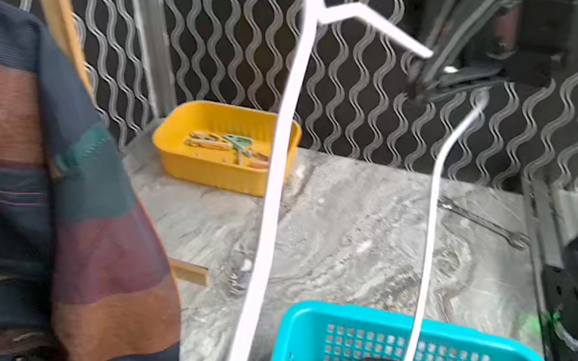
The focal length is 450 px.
camera to the point at (262, 171) distance pls
Give it in mm. No need to be exact. Format: JSON
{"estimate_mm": 719}
camera to the point at (422, 197) distance pls
Give it in mm. No need to be exact. Format: JSON
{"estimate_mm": 778}
camera to the point at (110, 15) distance pls
Give it in mm. No need to be exact. Format: JSON
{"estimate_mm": 769}
